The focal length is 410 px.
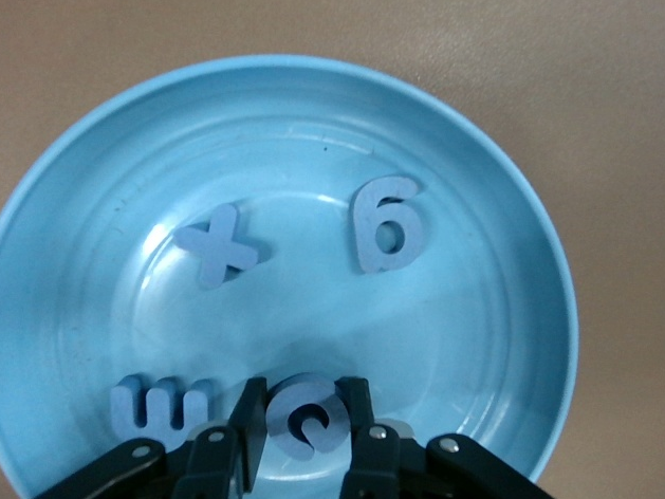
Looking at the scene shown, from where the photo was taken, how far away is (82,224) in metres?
0.139

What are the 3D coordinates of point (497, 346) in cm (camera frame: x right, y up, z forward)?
(6.3, -3.7, 15.4)

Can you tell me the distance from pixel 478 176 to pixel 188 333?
119mm

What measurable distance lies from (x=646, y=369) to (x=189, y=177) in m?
0.203

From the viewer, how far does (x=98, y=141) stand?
0.124 m

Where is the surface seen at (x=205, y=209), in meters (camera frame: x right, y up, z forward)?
(-0.045, 0.014, 0.146)

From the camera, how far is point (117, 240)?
14.5 cm

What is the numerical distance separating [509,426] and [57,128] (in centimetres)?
19.8

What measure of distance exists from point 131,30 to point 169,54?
1.5 centimetres

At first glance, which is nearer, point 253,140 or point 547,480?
point 253,140

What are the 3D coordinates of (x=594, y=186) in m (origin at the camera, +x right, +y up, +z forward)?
(0.102, 0.025, 0.158)

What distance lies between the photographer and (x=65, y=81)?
0.142 metres

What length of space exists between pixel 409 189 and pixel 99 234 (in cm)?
10.9

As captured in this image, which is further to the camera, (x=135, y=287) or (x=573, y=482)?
(x=573, y=482)

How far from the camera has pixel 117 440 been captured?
0.157m

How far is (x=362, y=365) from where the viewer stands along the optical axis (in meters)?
0.158

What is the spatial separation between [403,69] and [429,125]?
0.100 ft

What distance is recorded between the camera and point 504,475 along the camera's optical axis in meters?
0.095

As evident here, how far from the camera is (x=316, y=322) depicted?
155 mm

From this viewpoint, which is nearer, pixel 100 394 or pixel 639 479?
pixel 100 394

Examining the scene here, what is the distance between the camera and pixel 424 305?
155mm
